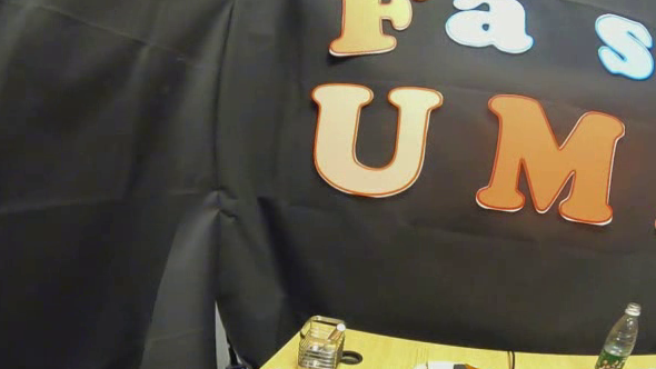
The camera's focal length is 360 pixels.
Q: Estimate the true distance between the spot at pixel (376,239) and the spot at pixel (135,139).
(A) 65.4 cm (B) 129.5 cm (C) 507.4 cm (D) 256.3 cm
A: A
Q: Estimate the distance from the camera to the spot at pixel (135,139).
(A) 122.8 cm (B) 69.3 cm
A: B
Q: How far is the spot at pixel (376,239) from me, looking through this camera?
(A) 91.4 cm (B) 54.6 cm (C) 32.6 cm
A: A
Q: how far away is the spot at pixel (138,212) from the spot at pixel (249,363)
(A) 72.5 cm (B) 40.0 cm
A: A
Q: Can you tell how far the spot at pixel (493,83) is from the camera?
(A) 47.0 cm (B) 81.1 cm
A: B
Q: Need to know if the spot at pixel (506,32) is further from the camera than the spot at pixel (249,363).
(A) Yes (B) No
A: B
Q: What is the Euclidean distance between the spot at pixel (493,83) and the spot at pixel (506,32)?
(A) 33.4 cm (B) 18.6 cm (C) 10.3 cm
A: B
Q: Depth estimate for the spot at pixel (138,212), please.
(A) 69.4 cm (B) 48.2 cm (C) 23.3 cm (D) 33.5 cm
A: A
